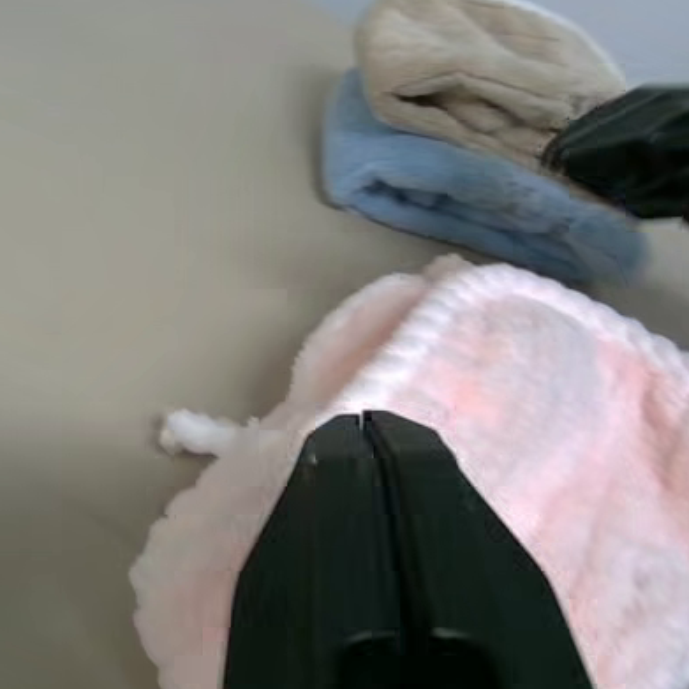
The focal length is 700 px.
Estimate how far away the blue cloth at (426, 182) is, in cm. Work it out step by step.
Physical size ≈ 15.0 cm
Edges: (322, 125), (605, 280)
Size in pixels = √((605 - 322)² + (280 - 125)²) = 323 px
Depth = focal length · physical size / size in pixels = 700 · 15.0 / 323 = 32.5 cm
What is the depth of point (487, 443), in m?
0.15
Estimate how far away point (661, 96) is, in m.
0.18
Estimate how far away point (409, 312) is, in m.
0.15
